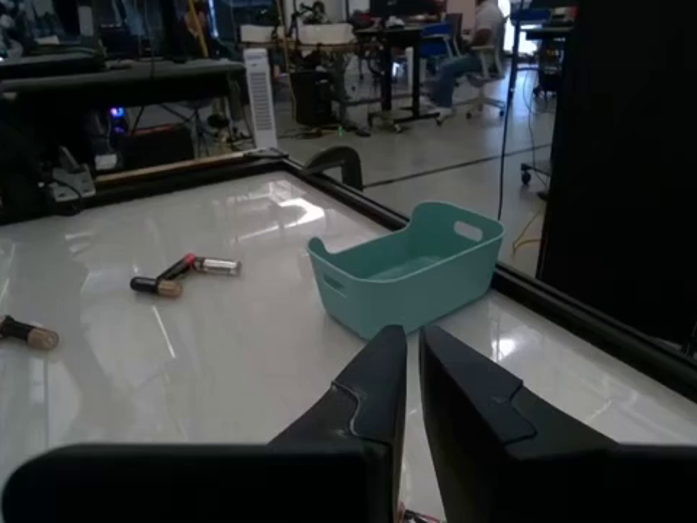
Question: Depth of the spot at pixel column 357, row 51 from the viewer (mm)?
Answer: 4751 mm

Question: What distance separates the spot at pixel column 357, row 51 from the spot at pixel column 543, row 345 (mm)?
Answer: 4921 mm

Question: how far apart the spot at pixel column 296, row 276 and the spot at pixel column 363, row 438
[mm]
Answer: 401 mm

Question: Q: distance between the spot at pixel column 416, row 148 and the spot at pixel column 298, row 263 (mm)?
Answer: 3880 mm

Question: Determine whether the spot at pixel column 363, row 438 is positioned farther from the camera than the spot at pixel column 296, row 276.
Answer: Nope

